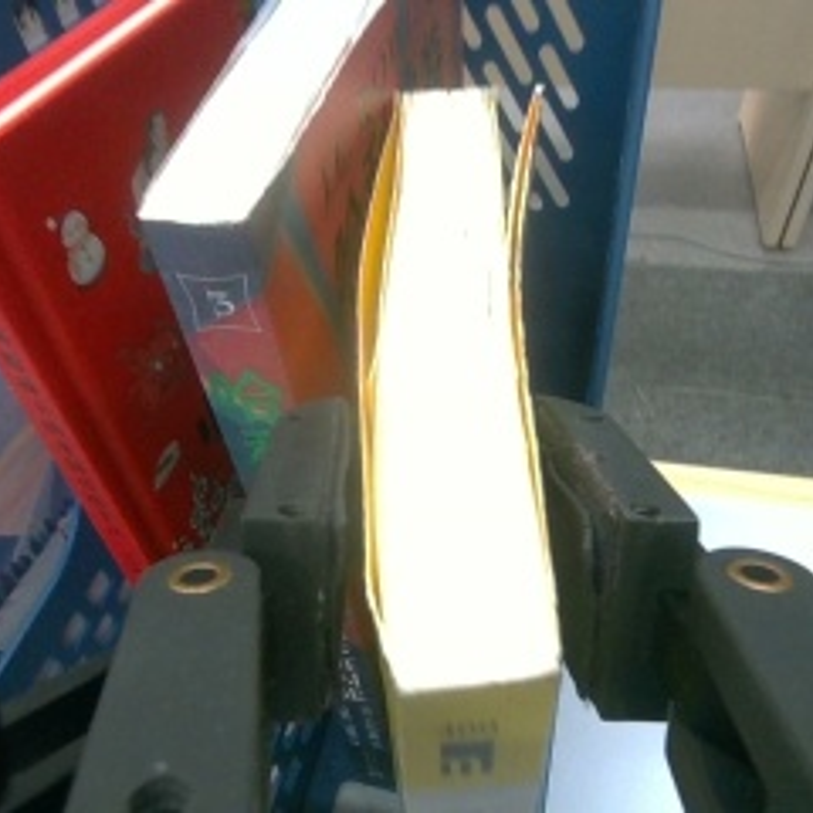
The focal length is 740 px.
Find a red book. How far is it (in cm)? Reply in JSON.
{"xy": [15, 184], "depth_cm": 11.3}
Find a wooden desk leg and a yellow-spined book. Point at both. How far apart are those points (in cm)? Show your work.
Wooden desk leg: at (787, 116), depth ≈ 139.9 cm
Yellow-spined book: at (459, 570), depth ≈ 7.5 cm
Difference in the image plane ≈ 97.9 cm
Depth difference = 139.9 - 7.5 = 132.4 cm
Straight-line distance = sqrt(difference in the image plane^2 + depth difference^2) = sqrt(97.9^2 + 132.4^2) = 164.7 cm
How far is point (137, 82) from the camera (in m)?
0.135
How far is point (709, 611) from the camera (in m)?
0.067
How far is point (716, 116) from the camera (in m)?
1.839
